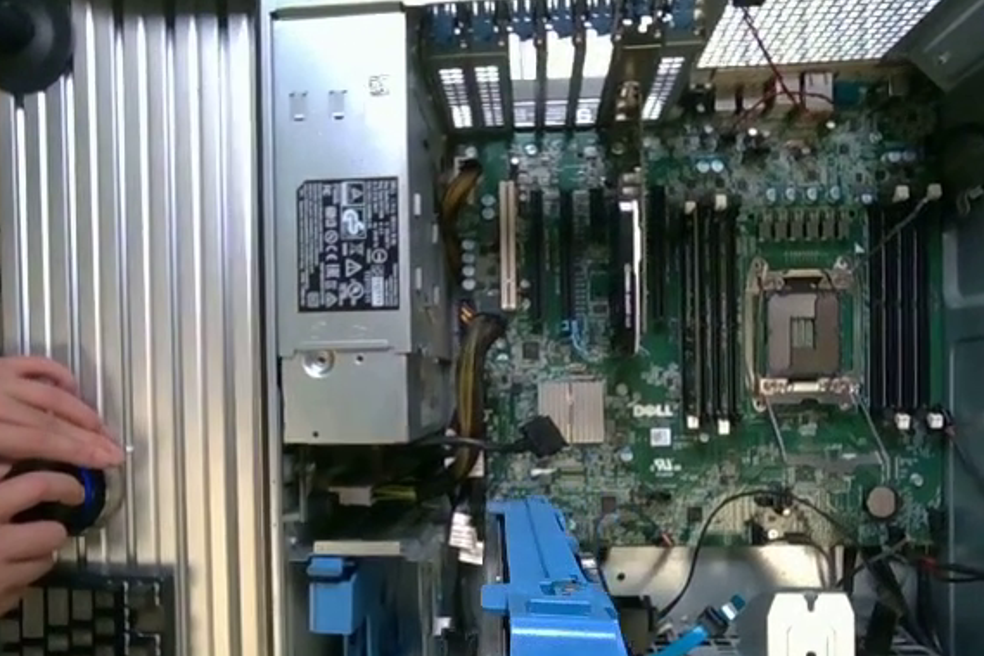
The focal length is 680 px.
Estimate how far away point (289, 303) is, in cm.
33.4
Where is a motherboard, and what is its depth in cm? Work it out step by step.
Pixel: (722, 329)
Endpoints: (698, 113), (705, 522)
Span in pixels = sqrt((705 - 698)**2 + (522 - 113)**2) = 409 px
True span ~ 27.9 cm
Distance from the camera = focal length * true span / span in pixels = 680 * 27.9 / 409 = 46.4 cm
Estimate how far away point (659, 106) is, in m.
0.432
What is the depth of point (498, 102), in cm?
42.8
